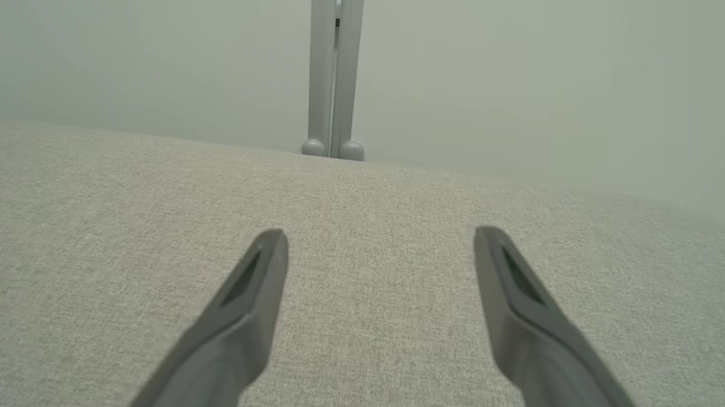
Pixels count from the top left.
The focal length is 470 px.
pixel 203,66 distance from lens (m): 0.69
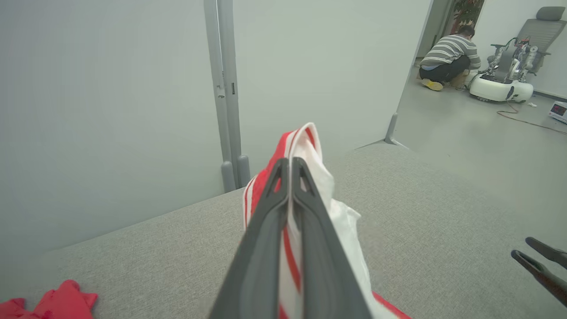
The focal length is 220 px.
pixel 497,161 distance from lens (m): 1.35
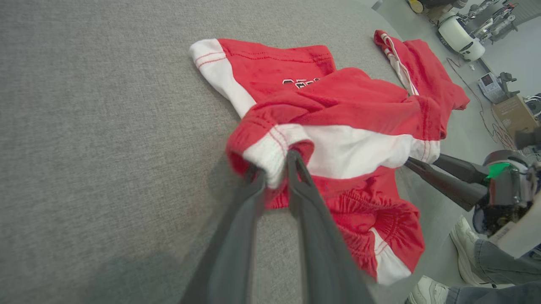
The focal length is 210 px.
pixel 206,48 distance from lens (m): 0.15
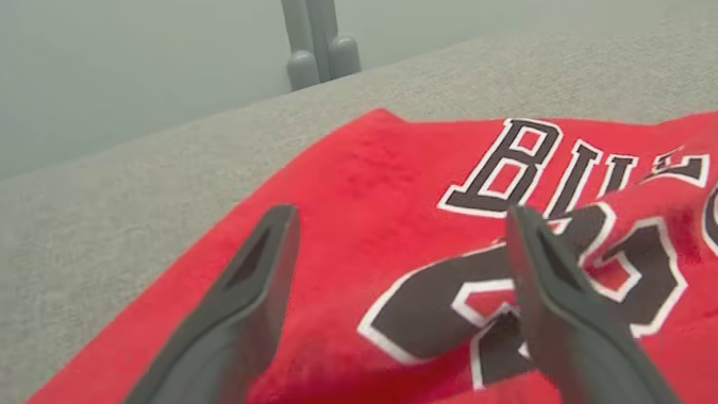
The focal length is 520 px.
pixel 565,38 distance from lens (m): 0.36
